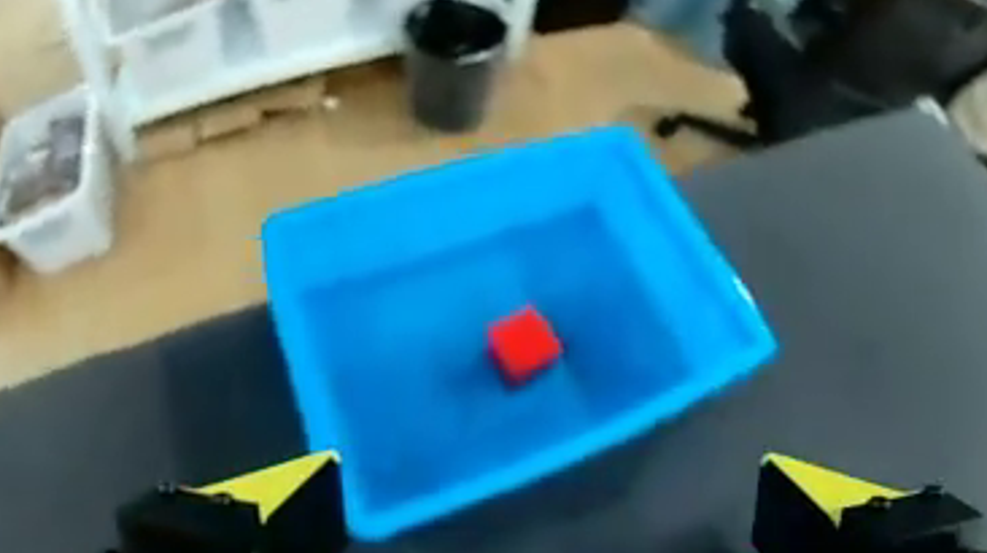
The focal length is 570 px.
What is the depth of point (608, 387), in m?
0.329
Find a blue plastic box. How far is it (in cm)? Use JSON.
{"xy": [392, 273], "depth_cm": 34.0}
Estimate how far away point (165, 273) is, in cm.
105.8
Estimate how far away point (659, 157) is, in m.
1.481
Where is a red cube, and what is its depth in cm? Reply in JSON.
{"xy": [521, 341], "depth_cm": 30.0}
